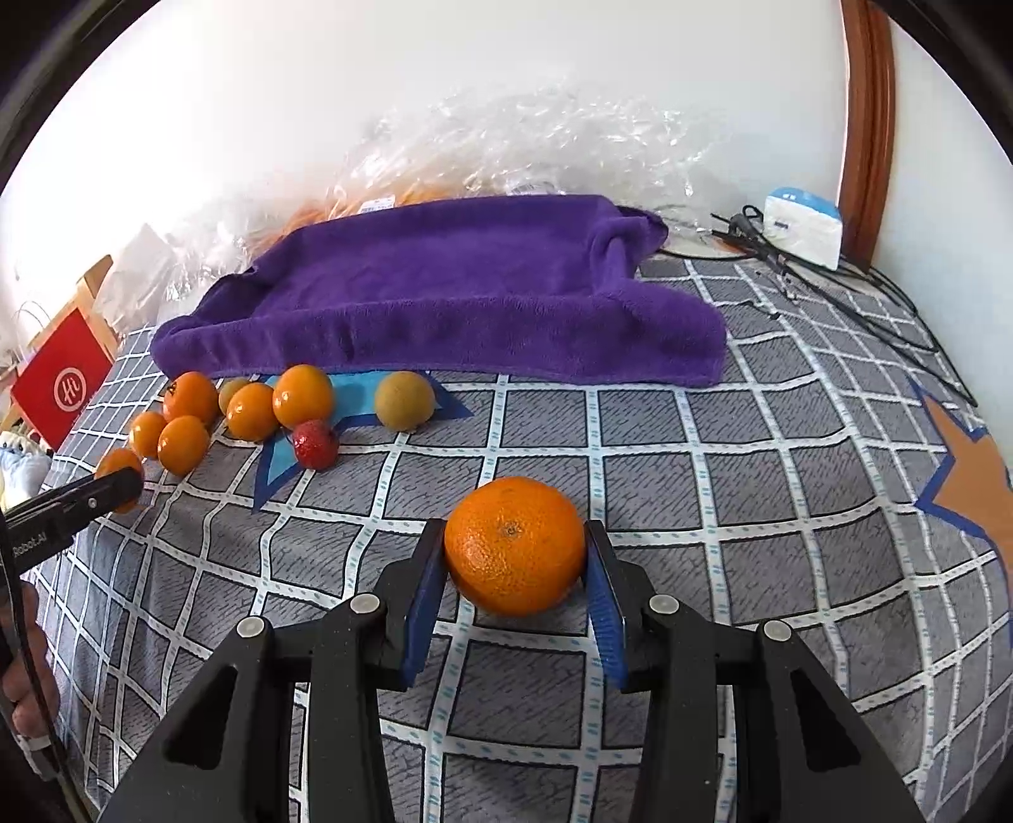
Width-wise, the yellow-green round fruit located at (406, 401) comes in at 2.8 centimeters.
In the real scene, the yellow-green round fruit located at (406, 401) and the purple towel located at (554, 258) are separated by 17.7 centimeters, point to point.
